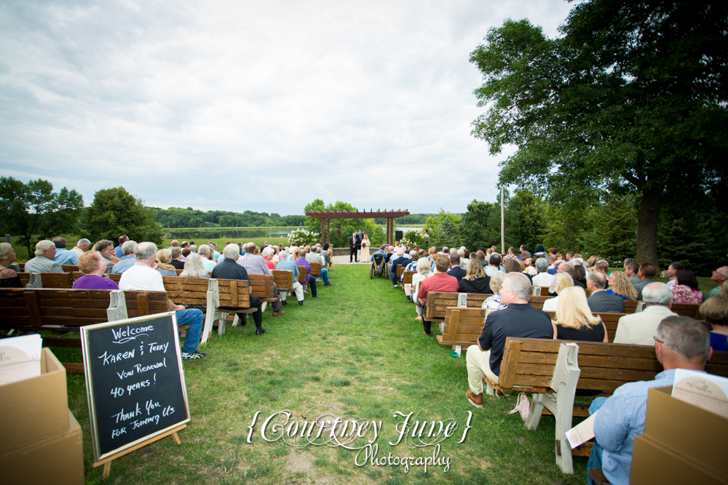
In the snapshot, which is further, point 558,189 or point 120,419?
point 558,189

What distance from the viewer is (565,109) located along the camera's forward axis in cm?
1452

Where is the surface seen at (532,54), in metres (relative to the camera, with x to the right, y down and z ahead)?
(7.44, -8.33, 15.31)

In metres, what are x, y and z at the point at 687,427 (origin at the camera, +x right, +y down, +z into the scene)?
(1.31, 0.75, 1.40)

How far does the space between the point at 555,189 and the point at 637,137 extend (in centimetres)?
307

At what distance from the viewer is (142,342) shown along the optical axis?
9.58 ft

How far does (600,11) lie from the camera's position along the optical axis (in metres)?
13.3

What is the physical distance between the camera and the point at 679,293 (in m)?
5.71

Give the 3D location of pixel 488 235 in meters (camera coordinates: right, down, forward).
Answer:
(15.70, -0.83, 43.84)

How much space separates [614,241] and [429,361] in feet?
109

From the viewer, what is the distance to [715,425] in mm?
1303

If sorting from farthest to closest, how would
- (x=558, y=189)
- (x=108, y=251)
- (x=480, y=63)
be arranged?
(x=480, y=63) > (x=558, y=189) > (x=108, y=251)

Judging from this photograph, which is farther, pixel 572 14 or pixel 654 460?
pixel 572 14

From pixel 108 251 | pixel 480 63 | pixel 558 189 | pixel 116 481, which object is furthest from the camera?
pixel 480 63

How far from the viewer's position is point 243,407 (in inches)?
144

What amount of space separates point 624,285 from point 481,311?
223cm

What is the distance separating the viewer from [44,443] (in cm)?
146

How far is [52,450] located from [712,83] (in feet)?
61.6

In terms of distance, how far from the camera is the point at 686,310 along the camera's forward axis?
5520 mm

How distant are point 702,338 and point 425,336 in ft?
15.4

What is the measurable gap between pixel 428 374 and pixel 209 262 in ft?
19.2

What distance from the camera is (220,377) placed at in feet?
14.3
